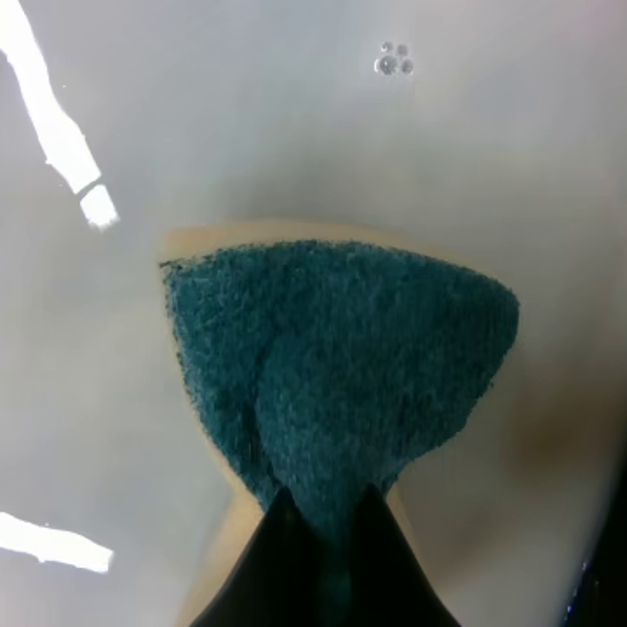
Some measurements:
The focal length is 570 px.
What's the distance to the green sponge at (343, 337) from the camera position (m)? 0.098 m
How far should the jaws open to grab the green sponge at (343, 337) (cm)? 5.4 cm
